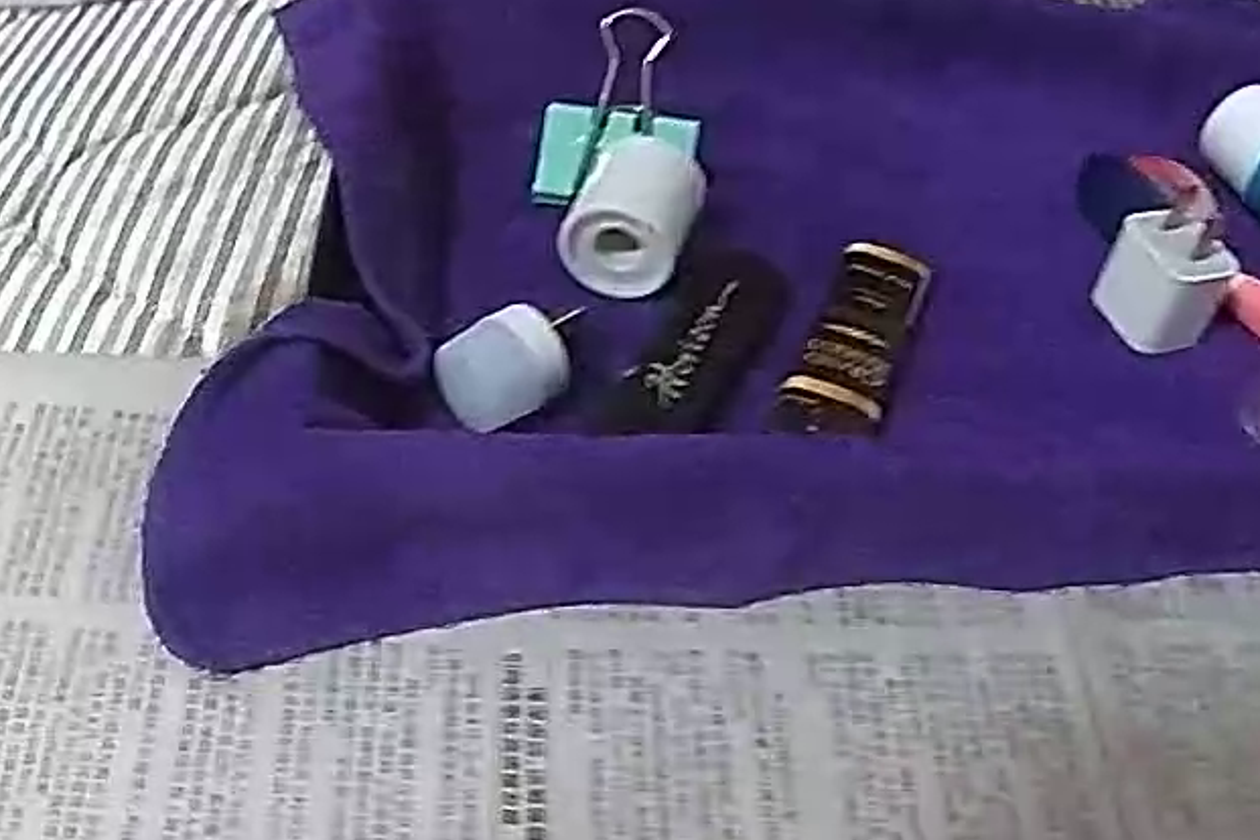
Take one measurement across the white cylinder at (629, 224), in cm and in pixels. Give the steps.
Actual size ≈ 4.1 cm
Opposite edges: (593, 290), (673, 146)
Size in pixels = √((673 − 593)² + (290 − 146)²) = 165 px
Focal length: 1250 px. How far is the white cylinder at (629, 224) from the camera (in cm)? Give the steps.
Distance from the camera = focal length × actual size / size in pixels = 1250 × 4.1 / 165 = 31.1 cm
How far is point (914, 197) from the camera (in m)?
0.352
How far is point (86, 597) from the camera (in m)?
0.235
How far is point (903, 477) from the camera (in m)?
0.244
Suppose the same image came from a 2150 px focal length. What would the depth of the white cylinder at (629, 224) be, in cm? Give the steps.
Distance from the camera = focal length × actual size / size in pixels = 2150 × 4.1 / 165 = 53.4 cm
